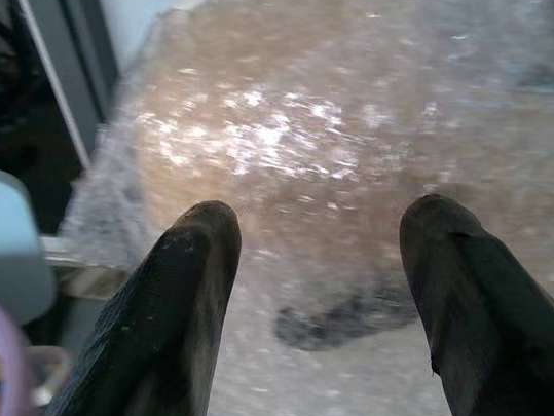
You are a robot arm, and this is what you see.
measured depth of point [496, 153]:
10.1 centimetres
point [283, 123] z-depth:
10.7 centimetres
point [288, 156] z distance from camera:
10.8 centimetres
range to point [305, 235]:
11.6 centimetres
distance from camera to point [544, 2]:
9.8 centimetres
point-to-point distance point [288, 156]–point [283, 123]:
0.8 centimetres
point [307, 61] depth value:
10.6 centimetres
